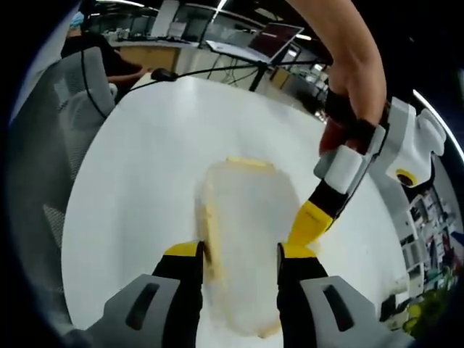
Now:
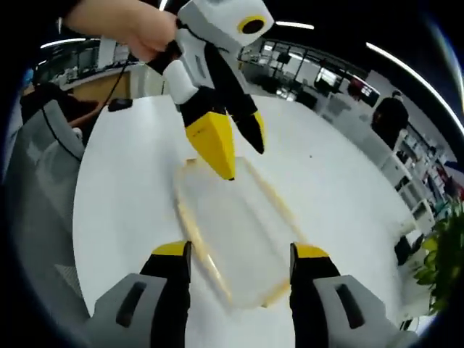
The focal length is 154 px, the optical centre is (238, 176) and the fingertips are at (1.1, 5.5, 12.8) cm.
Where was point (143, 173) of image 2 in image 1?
[171, 155]
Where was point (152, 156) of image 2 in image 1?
[187, 142]
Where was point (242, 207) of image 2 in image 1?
[270, 225]
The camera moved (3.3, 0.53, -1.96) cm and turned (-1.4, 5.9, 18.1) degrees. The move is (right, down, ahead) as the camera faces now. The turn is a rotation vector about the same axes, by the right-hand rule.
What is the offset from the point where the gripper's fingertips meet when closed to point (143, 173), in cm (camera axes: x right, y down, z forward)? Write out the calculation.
Same point in image 1: (171, 155)
Lens distortion: too large to triangulate
Depth ≈ 23.5 cm
Right of the camera ≈ -17.0 cm
Down from the camera ≈ -0.4 cm
From the fingertips = (right, down, depth) - fingertips = (-17.0, -0.4, 23.5) - (1.1, 5.5, 12.8) = (-18.1, -5.9, 10.7) cm
Would closing now pinch that exact spot? no
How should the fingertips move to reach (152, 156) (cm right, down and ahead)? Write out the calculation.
Same point in image 1: (187, 142)
Lens distortion: too large to triangulate
Depth ≈ 26.8 cm
Right of the camera ≈ -17.0 cm
Down from the camera ≈ -3.8 cm
From the fingertips = (right, down, depth) - fingertips = (-17.0, -3.8, 26.8) - (1.1, 5.5, 12.8) = (-18.1, -9.3, 14.0) cm
Would closing now pinch that exact spot? no
